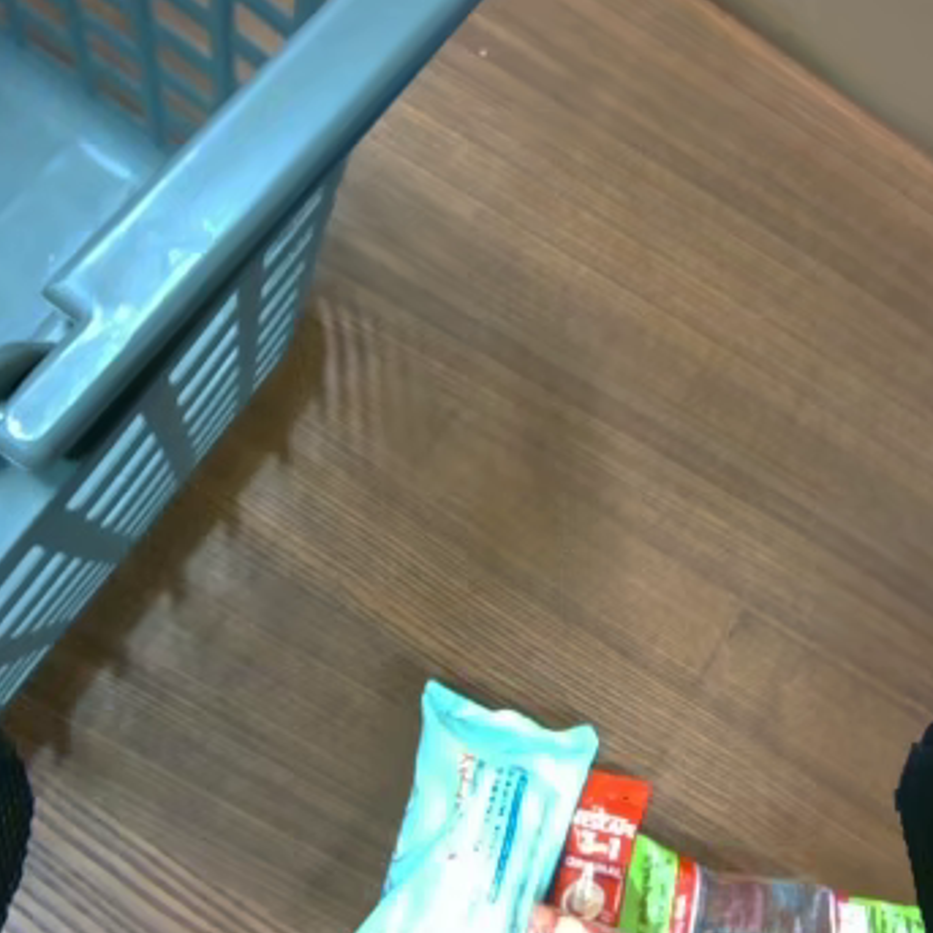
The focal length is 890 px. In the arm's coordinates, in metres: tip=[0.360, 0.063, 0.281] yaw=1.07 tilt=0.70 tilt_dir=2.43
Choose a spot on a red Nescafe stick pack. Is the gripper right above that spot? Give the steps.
Red Nescafe stick pack: pixel (616, 795)
Where the gripper would land: (343, 693)
Offset right in the image ≈ 0.119 m
Offset up in the image ≈ -0.042 m
Image right, in the arm's axes = (cos(yaw), sin(yaw)) = (cos(1.07), sin(1.07)) = (0.480, 0.877)
Image up, in the arm's axes = (-sin(yaw), cos(yaw)) = (-0.877, 0.480)
Move = offset right × image right + offset up × image up = 0.119 × (0.480, 0.877) + (-0.042) × (-0.877, 0.480) = (0.094, 0.084) m
New position = tip + move = (0.360, 0.063) + (0.094, 0.084) = (0.454, 0.147) m
Length of the move = √(0.094² + 0.084²) = 0.126 m
Lined up (within 0.02 m)? 0.126 ≥ 0.02, so no
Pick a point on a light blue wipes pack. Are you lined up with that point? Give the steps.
Light blue wipes pack: pixel (501, 771)
Where the gripper would land: (343, 693)
Offset right in the image ≈ 0.066 m
Offset up in the image ≈ -0.030 m
Image right, in the arm's axes = (cos(yaw), sin(yaw)) = (cos(1.07), sin(1.07)) = (0.480, 0.877)
Image up, in the arm's axes = (-sin(yaw), cos(yaw)) = (-0.877, 0.480)
Move = offset right × image right + offset up × image up = 0.066 × (0.480, 0.877) + (-0.030) × (-0.877, 0.480) = (0.058, 0.043) m
New position = tip + move = (0.360, 0.063) + (0.058, 0.043) = (0.418, 0.106) m
Length of the move = √(0.058² + 0.043²) = 0.072 m
Lined up (within 0.02 m)? 0.072 ≥ 0.02, so no
